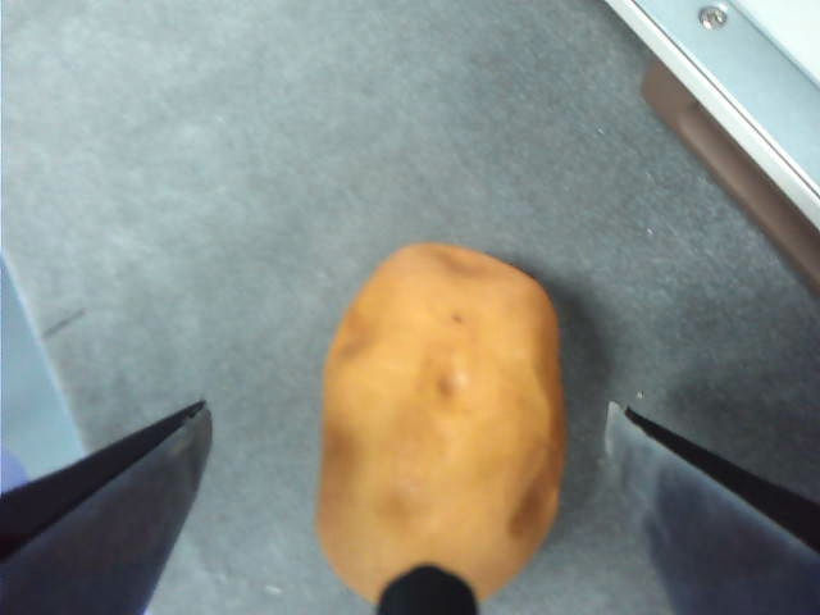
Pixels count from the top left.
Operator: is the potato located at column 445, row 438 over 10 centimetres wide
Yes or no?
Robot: No
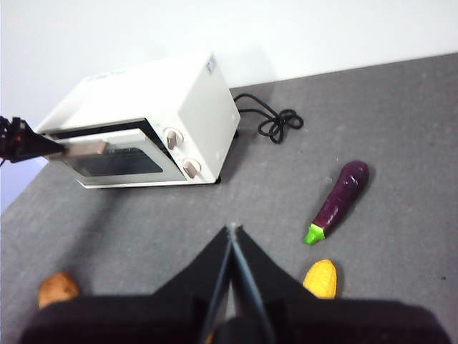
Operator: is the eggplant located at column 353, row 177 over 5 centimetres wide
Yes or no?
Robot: No
